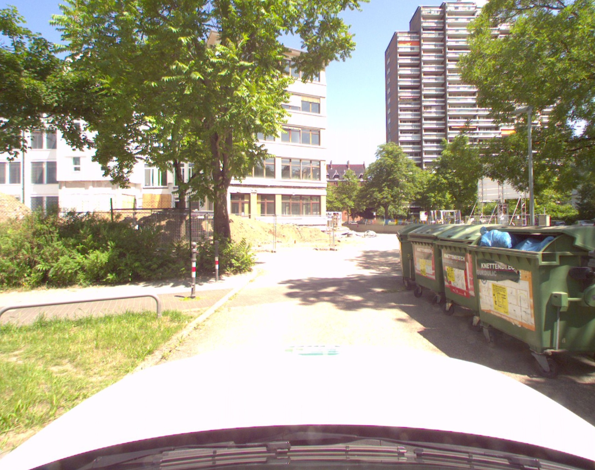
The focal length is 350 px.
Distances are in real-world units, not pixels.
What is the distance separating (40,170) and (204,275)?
44.8 m

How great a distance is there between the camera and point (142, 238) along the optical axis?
9.39 meters

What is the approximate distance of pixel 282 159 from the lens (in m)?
40.4

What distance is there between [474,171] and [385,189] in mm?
33139

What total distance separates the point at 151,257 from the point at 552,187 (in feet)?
59.3

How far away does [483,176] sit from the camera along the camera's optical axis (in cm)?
1501

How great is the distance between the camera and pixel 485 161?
1315 cm

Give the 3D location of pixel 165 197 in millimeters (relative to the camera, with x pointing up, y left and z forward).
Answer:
(4553, 15854, 41867)

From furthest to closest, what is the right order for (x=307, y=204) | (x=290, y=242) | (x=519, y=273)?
(x=307, y=204) > (x=290, y=242) > (x=519, y=273)

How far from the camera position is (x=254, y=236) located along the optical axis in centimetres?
2404

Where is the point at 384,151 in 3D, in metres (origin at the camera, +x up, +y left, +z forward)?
(12.01, -12.64, 49.00)

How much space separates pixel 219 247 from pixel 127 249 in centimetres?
238

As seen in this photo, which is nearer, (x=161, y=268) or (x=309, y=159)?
(x=161, y=268)

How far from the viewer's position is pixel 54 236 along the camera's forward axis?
8.44 m

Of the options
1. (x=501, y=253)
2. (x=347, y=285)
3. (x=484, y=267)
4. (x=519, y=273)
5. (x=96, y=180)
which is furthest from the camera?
(x=96, y=180)

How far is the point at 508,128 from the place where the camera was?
14.6 meters

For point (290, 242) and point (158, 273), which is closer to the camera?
point (158, 273)

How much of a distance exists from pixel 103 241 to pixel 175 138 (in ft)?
10.3

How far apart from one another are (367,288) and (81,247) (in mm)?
7033

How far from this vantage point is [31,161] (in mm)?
42540

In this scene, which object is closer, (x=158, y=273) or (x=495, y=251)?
(x=495, y=251)

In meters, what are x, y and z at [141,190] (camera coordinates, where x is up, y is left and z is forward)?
(5.30, 18.78, 41.99)

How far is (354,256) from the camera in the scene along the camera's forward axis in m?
15.5
